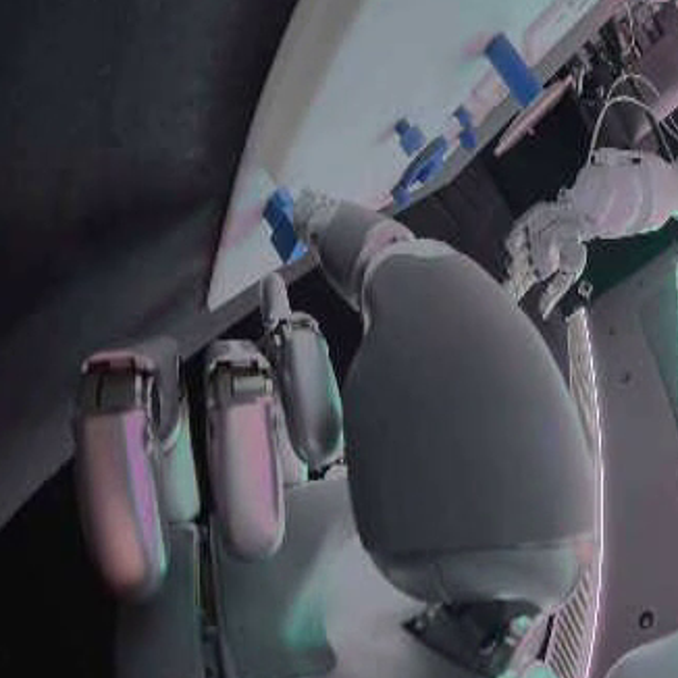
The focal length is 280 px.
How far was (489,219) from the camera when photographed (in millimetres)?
1866

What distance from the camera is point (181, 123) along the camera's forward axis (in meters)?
0.069

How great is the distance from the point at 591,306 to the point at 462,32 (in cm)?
351.4

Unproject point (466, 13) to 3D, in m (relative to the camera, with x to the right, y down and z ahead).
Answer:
(0.050, -0.102, 0.073)

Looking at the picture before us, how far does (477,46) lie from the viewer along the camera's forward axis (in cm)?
10.3

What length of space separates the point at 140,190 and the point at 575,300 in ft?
11.521

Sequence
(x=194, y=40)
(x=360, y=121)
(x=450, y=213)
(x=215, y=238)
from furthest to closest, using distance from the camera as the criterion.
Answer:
(x=450, y=213) > (x=215, y=238) > (x=360, y=121) > (x=194, y=40)

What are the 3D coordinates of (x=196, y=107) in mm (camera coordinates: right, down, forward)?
(-45, -56, 68)

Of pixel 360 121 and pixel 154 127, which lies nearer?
pixel 154 127

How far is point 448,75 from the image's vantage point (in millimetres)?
115

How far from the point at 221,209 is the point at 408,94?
98 mm

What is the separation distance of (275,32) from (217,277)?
119 millimetres

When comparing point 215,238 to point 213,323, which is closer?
point 215,238

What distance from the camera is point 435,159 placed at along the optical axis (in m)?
0.258

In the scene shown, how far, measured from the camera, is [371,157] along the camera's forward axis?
142 mm

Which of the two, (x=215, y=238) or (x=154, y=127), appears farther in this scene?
(x=215, y=238)

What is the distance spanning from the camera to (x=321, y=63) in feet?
0.213

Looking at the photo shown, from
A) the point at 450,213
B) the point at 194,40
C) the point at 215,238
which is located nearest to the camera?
the point at 194,40

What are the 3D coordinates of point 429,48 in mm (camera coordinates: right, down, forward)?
(35, -91, 83)

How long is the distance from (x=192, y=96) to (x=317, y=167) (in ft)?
0.188

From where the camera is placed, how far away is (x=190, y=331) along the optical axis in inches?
8.09

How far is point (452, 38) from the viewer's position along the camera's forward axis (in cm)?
8.4

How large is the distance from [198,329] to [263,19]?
19.7 cm
